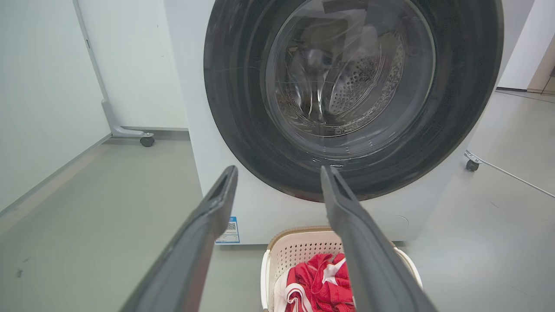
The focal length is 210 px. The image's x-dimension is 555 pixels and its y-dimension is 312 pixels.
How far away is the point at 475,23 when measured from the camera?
0.986 feet

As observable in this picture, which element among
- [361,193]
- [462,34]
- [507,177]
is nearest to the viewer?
[462,34]

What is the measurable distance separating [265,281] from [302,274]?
0.121 m

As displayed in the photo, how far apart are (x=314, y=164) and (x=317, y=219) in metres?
0.183

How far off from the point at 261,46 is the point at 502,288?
2.955 feet

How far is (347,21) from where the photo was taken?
33.6cm

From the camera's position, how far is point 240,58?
338 millimetres

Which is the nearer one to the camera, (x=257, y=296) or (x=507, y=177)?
(x=257, y=296)

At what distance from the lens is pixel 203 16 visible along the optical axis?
0.321 m

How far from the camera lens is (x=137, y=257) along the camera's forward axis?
58.1 cm

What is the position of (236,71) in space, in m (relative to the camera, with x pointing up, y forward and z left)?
(0.154, 0.350, 0.070)

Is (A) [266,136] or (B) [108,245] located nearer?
(A) [266,136]

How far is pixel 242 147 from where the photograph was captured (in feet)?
1.399

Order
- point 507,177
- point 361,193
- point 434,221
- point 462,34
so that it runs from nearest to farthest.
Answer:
point 462,34 → point 361,193 → point 434,221 → point 507,177

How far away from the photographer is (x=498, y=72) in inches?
13.43

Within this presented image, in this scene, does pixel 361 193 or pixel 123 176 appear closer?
pixel 361 193

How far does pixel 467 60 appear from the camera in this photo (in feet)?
1.103

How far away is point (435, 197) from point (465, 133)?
0.663ft

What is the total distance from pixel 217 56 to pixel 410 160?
0.423m

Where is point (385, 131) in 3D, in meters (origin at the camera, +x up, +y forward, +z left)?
(0.069, 0.448, -0.227)

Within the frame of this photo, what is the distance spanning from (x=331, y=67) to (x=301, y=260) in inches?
17.93

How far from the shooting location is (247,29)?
0.313 m

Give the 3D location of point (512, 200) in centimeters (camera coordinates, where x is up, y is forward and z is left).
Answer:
(-16.4, 90.6, -105.9)
